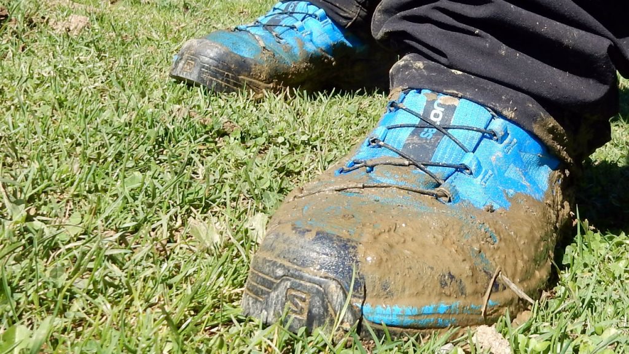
Depth check: is the muddy hiking shoe at 416,225 in front of point 249,201 from the camera's point of view?
Yep.

distance camera point 540,270
I need it in meters. Digits only.
0.526

Depth to point 595,88, please. I need it in meters. Digits only.
0.555

From this vantage point, how far off is point 174,146? I need it in meters. Digits only.
0.649

Any idea how far point 174,146 is from the muddy hiking shoe at 416,225? I need it in meters. Digits only.
0.226

